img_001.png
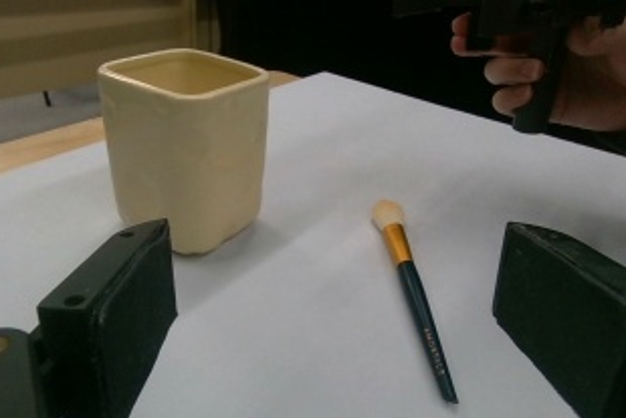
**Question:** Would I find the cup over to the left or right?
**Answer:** Left.

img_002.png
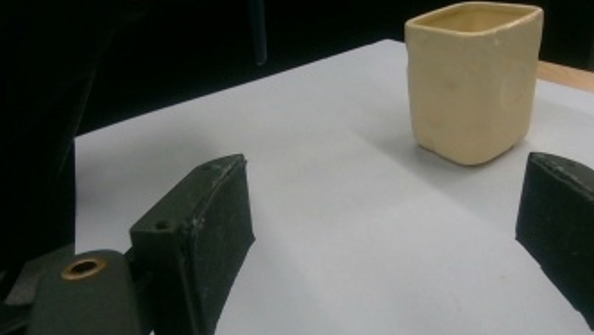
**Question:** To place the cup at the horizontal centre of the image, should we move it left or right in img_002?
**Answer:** Left.

